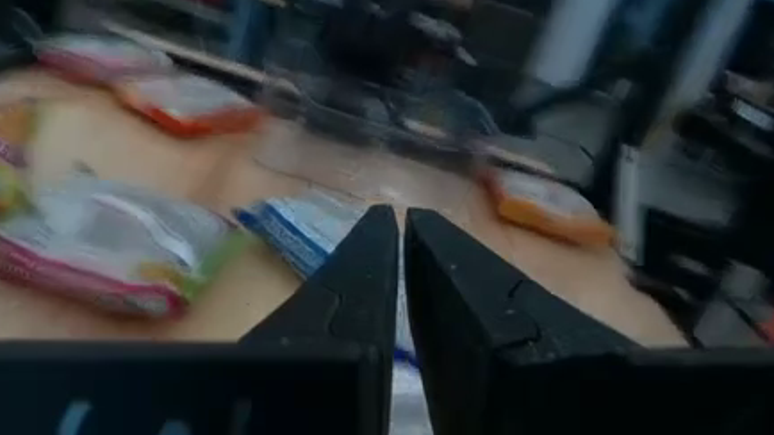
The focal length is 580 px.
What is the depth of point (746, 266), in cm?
81.6
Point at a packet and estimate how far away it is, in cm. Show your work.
Pixel: (111, 245)
Opposite edges: (9, 218), (215, 274)
Size in the image = sqrt((215 - 9)^2 + (274 - 218)^2) = 213 px
Real size: about 12.6 cm
Depth = focal length * real size / size in the image = 580 * 12.6 / 213 = 34.3 cm
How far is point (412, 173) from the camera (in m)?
0.719
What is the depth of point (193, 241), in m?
0.376
